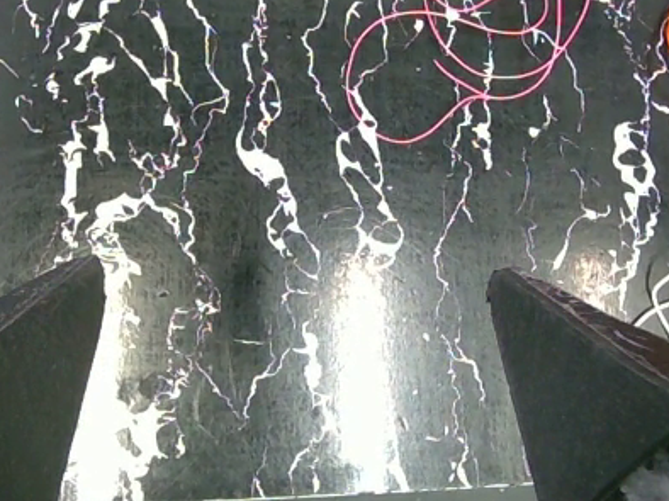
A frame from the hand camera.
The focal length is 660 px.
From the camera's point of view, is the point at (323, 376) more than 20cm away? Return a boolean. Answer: true
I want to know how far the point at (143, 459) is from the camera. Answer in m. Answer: 0.344m
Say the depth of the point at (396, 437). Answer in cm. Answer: 36.5cm
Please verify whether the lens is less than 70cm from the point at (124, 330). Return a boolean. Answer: true
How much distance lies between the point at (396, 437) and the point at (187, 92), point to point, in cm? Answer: 21.7cm
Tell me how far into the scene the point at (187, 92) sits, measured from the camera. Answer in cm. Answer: 35.2cm
